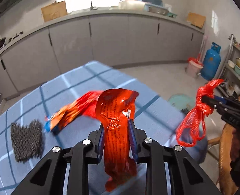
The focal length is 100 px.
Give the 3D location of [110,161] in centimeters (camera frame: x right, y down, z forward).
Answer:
(-1.0, 7.2, 9.8)

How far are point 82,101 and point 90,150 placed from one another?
18.4cm

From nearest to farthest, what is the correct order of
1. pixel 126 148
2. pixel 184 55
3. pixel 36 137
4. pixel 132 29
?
pixel 126 148 → pixel 36 137 → pixel 132 29 → pixel 184 55

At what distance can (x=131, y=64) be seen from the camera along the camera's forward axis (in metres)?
1.315

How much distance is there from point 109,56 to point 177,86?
0.916 meters

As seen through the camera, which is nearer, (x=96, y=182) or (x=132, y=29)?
(x=96, y=182)

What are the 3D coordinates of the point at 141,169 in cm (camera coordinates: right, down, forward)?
(4.3, 13.6, 15.5)

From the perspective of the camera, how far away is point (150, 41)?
1128 millimetres

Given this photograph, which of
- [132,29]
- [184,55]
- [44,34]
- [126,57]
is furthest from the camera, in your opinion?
[184,55]

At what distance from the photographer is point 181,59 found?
1.505 meters

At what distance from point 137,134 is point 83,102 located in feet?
0.601

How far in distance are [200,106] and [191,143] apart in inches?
3.68

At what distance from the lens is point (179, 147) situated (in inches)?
2.45

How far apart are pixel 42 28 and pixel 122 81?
1045 mm

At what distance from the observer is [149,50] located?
48.09 inches

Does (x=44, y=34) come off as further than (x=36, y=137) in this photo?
Yes

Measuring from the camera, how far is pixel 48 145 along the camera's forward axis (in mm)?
175

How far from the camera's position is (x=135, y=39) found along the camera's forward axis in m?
1.066

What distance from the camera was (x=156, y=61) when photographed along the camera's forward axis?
1390 mm

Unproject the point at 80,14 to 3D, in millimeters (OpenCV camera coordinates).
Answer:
(-368, -796, 673)

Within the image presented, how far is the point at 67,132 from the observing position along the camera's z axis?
0.206 meters

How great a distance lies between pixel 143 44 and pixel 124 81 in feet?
3.456

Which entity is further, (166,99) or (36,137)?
(166,99)
